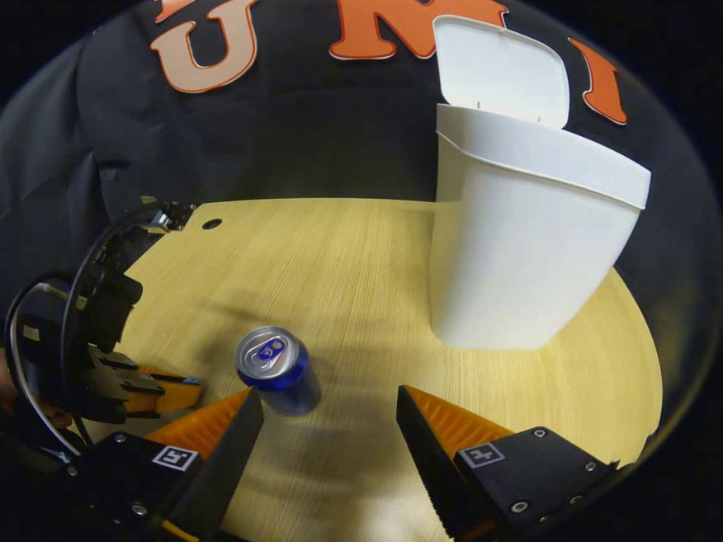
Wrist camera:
From where this photo was taken, how far away is the garbage bin @ 522,240?

0.173 metres

i need the depth for the pop can @ 276,377

0.162 metres

Tell me the distance from the viewpoint to the surface at 259,277.

0.387 metres

delta depth the surface at 201,244 vs the surface at 175,282?

0.104 metres

How far is the garbage bin @ 522,240 to the pop can @ 276,377?

0.211 metres

I want the depth gap: how far behind the surface at 268,478 is the surface at 337,148?

0.348 metres

At what distance from the camera does the surface at 483,176 appear?

0.155 metres

